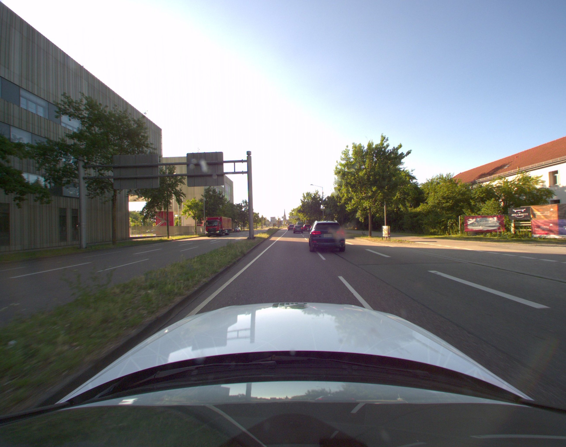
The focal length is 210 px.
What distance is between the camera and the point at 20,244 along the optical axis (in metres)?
19.3

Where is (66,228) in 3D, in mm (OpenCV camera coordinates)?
(-24478, 690, 23482)

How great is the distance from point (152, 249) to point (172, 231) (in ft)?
102

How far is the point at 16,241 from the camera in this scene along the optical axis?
62.6 ft

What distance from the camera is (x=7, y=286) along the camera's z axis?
20.4ft

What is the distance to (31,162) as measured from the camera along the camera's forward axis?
20426 mm

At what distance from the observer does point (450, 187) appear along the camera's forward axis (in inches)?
992

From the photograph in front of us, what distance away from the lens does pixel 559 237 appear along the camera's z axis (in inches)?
615

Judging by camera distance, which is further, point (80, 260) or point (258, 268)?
point (80, 260)

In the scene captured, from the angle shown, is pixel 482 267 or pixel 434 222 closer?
pixel 482 267

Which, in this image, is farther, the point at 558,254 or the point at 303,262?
the point at 558,254

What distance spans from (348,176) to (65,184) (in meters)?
26.7

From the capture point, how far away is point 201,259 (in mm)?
7097

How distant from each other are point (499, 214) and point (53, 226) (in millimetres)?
43427

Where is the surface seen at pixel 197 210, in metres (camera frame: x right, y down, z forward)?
(-18.04, -2.28, 42.84)

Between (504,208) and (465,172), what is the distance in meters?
33.3

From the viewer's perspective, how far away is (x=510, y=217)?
17.9m

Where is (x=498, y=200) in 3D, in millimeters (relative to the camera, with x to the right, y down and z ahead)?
(21718, -2232, 21705)

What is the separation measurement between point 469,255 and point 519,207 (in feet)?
44.1

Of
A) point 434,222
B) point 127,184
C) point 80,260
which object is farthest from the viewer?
point 434,222

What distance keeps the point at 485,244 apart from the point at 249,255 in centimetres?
1484

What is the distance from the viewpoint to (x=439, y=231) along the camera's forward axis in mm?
21809

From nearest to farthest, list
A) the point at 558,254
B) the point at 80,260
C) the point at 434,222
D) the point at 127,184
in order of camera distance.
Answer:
the point at 558,254 → the point at 80,260 → the point at 127,184 → the point at 434,222
